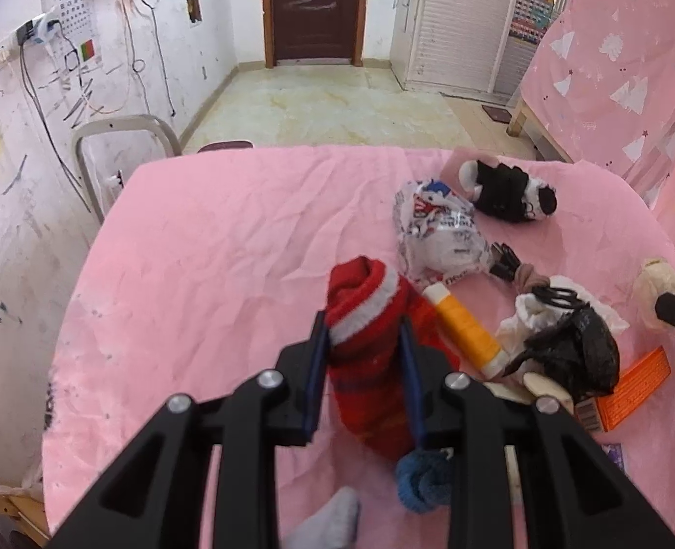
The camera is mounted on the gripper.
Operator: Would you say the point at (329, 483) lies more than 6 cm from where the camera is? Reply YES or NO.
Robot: YES.
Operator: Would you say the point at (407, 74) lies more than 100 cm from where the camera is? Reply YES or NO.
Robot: YES.
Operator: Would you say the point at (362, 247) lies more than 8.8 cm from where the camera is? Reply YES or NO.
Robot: YES.
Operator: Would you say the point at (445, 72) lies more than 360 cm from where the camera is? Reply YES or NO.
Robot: NO.
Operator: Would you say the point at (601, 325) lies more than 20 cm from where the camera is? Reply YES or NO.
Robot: NO.
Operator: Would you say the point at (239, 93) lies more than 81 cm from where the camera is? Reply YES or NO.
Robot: YES.
